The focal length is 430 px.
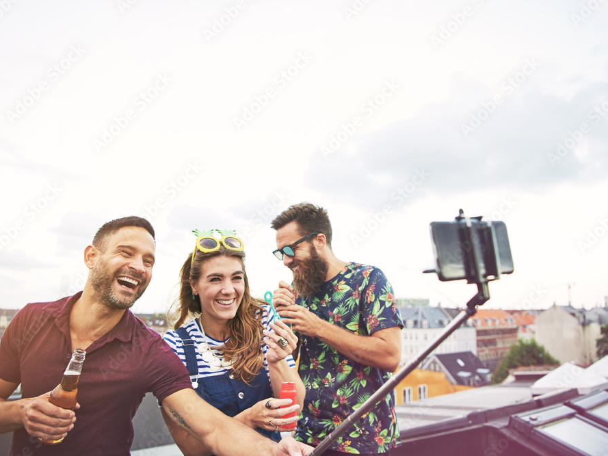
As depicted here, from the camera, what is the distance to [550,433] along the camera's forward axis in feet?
12.0

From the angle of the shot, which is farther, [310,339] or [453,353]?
[453,353]

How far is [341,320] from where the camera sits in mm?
2439

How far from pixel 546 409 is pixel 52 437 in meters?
4.39

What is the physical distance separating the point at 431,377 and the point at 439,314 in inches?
171

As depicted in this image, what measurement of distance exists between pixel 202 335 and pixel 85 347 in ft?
1.76

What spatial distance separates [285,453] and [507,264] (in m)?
1.28

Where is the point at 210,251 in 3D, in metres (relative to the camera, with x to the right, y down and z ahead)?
(-0.49, 0.13, 2.26)

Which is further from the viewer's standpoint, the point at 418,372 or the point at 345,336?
the point at 418,372

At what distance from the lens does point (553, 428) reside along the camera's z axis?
12.5ft

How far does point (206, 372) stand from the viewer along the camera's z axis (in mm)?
2142

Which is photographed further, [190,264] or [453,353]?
[453,353]

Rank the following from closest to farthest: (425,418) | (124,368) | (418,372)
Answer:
1. (124,368)
2. (425,418)
3. (418,372)

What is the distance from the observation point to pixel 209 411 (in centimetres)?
203

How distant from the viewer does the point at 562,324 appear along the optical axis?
28.0 meters

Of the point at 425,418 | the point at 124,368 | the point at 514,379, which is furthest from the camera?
the point at 514,379

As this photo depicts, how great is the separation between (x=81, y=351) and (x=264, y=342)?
2.81ft

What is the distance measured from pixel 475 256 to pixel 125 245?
1620mm

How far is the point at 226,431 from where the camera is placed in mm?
2003

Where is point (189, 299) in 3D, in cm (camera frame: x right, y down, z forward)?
(-63, 40, 239)

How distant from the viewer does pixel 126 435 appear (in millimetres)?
2018

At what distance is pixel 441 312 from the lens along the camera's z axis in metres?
19.6

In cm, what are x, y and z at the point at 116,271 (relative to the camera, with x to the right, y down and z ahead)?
(-90, 21, 210)
